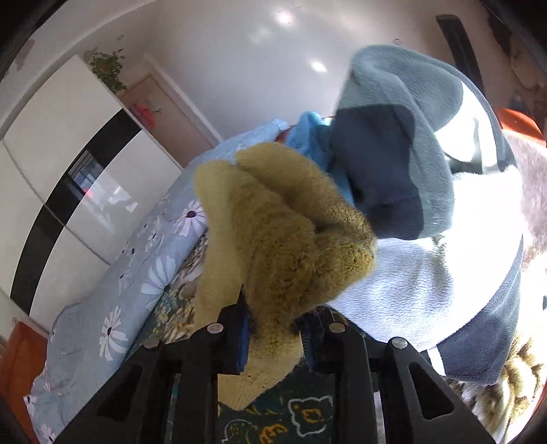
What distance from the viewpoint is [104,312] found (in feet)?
2.124

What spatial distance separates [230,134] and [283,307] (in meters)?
3.229

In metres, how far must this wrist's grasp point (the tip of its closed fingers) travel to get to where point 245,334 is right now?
0.048

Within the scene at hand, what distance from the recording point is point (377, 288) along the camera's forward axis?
157 mm

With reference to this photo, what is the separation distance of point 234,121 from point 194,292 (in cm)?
272.1

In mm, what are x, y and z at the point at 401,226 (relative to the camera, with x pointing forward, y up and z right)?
(110, 5, 79)

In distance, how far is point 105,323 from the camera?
0.531 m

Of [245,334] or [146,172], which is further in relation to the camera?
[146,172]

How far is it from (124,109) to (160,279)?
65.39 inches

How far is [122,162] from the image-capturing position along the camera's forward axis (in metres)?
1.305

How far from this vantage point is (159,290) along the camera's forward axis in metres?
0.477

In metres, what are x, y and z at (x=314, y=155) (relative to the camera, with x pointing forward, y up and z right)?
(0.195, 0.078, 0.041)

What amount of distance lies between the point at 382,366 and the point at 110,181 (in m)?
1.877

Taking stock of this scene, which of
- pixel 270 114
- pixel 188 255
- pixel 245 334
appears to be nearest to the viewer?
pixel 245 334

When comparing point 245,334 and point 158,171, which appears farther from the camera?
point 158,171

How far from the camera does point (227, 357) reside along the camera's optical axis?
6.7 centimetres

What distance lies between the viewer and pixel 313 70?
128.6 centimetres

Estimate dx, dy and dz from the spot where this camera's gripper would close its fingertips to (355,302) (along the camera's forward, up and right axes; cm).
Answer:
(4.0, -2.4, 7.3)

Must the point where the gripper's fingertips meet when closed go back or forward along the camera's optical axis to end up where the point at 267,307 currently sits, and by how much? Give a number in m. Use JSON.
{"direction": "back", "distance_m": 0.029}

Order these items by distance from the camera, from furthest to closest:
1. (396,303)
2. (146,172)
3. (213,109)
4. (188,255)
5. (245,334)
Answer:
1. (213,109)
2. (146,172)
3. (188,255)
4. (396,303)
5. (245,334)

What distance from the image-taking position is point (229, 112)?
2.409m

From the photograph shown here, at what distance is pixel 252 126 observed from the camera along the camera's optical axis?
241.9cm

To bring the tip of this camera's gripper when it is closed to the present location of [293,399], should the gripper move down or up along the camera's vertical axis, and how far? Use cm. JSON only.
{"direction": "down", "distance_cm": 14.3}

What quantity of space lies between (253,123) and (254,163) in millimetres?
2568

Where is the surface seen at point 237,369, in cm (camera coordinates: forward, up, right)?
(6.5, -4.9, -1.3)

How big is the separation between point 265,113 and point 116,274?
212.6cm
